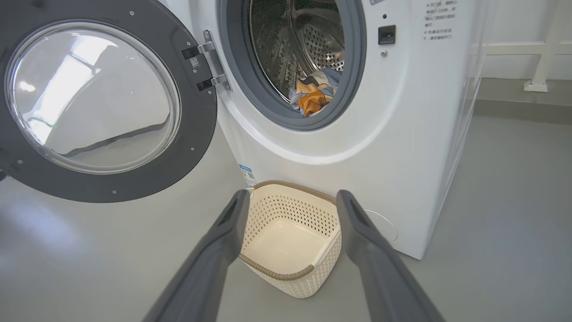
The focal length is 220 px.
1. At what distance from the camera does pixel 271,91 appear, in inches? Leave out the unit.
20.6
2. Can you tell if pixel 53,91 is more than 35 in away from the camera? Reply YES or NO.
NO
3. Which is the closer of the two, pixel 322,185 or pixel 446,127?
pixel 446,127
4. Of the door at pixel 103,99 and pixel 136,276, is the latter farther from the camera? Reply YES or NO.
YES
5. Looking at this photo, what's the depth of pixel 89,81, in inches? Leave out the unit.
15.6
